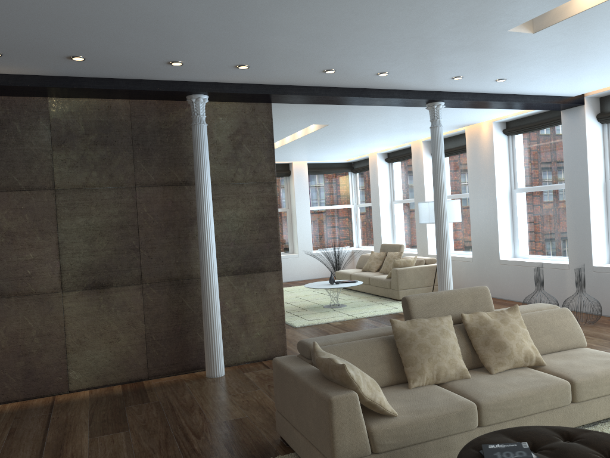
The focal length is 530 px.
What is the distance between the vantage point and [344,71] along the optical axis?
520 cm

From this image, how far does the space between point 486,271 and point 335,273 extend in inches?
134

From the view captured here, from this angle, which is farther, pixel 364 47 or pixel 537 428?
pixel 364 47

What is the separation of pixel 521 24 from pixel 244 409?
12.9 ft

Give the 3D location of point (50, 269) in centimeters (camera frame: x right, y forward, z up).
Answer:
(-248, 514, -39)

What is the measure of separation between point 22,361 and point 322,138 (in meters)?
6.18

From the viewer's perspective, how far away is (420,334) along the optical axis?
3.70 m

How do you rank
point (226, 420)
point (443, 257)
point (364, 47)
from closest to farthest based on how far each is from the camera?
point (226, 420)
point (364, 47)
point (443, 257)

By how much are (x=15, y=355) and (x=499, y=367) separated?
14.2 ft

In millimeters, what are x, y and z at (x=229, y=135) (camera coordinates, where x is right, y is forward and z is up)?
(-836, 5812, 1026)

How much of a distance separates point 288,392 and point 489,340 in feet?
5.03

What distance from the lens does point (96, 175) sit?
530 cm

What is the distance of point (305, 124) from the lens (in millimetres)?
8024

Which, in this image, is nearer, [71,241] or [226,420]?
[226,420]

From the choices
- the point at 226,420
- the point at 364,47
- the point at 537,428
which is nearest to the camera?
the point at 537,428

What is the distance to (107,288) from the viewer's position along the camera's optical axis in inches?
210

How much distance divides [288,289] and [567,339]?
7877 mm

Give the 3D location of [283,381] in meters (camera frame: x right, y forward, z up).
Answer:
(-0.14, 3.58, -1.04)

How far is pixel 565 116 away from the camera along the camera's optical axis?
7553 millimetres

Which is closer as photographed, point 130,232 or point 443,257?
point 130,232

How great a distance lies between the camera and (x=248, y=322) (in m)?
5.89

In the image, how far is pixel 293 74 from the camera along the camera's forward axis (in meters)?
5.22

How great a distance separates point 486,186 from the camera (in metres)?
9.12
